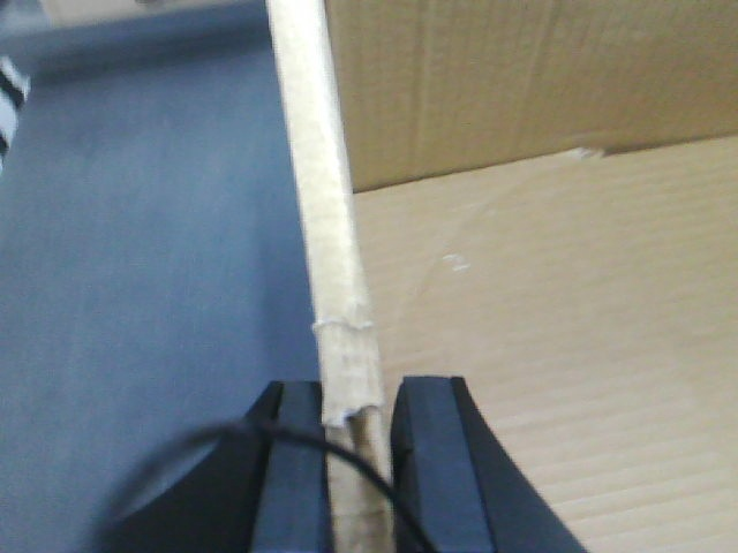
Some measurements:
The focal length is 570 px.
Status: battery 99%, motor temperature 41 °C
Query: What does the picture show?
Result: It shows your dark gripper fingers at the edge of an open cardboard box, with a dark blue-grey surface beside it.
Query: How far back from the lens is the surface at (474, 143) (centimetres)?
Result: 32.0cm
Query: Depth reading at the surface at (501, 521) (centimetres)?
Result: 7.1cm
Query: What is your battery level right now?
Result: 99%
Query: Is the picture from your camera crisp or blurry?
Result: Somewhat blurry
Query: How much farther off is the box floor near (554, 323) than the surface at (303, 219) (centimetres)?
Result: 18.6cm
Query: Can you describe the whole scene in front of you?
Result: An open cardboard box fills the right side of the view, and its inside looks empty apart from a few small pale marks. The box's edge runs down the middle towards your two dark gripper fingers, with a thin dark cable curving in front of them. To the left is a plain blue-grey surface, with a bit of something black and white at the far left.
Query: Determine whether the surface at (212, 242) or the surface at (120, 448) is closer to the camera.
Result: The surface at (120, 448)
